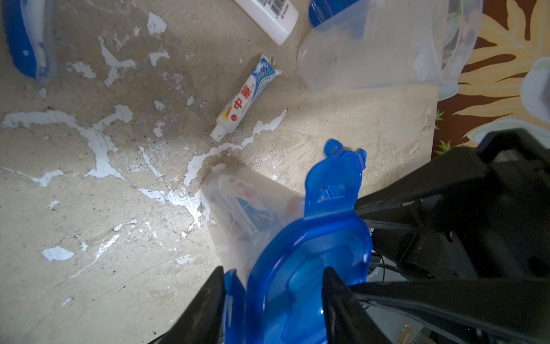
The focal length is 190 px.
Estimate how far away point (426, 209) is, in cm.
12.8
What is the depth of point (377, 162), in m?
0.364
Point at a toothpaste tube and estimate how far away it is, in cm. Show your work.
Location: (264, 73)
Edges: (212, 137), (271, 64)
Size in pixels = √((271 − 212)² + (137 − 64)²) = 94 px
Physical size ≈ 9.2 cm
Depth = focal length × physical size / size in pixels = 190 × 9.2 / 94 = 18.6 cm
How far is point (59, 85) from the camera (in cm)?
13.8
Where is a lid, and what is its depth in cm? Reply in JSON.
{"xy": [327, 239], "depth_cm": 9.2}
